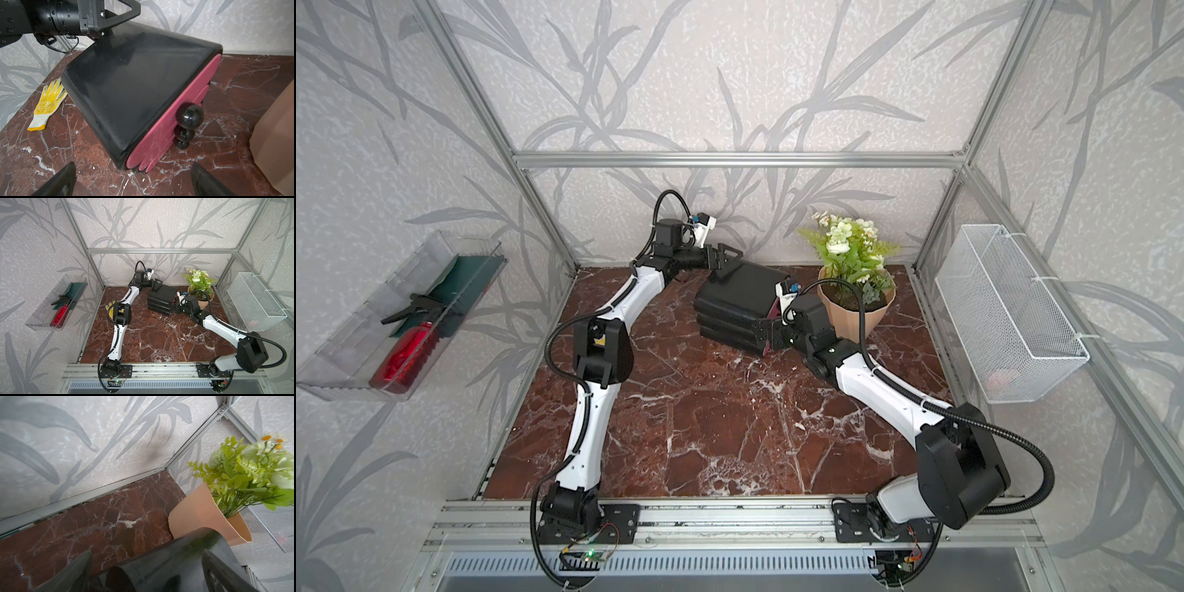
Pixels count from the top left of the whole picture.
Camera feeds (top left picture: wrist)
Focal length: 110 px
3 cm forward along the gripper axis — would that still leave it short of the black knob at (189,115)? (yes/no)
yes
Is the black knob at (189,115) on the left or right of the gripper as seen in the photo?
right
